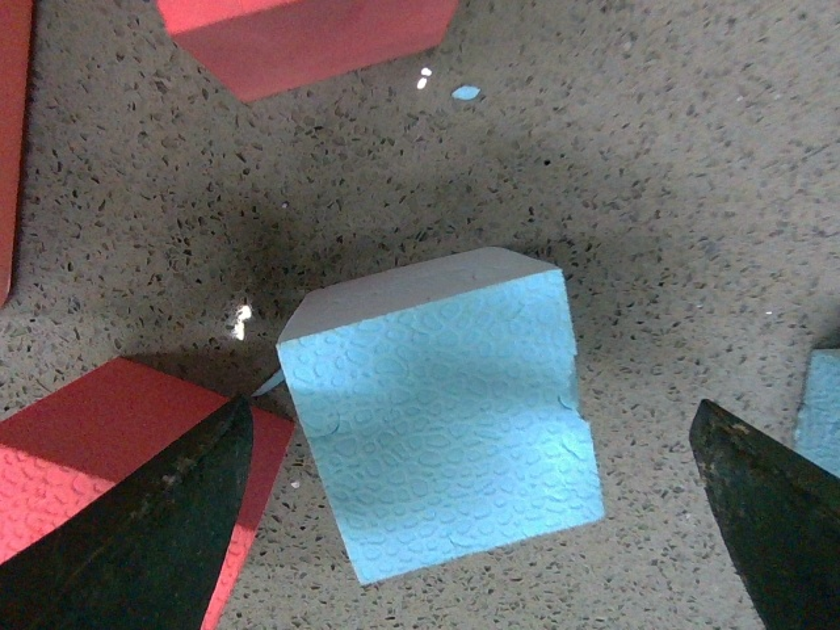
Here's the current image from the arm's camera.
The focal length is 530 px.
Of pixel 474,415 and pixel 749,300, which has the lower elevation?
pixel 749,300
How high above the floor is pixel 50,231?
0.0 cm
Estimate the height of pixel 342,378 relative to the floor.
6.0 cm
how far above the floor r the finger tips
6.3 cm
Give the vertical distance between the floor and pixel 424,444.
6.0 cm
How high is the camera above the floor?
15.8 cm
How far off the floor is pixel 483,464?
6.0 cm
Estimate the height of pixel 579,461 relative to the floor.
6.1 cm
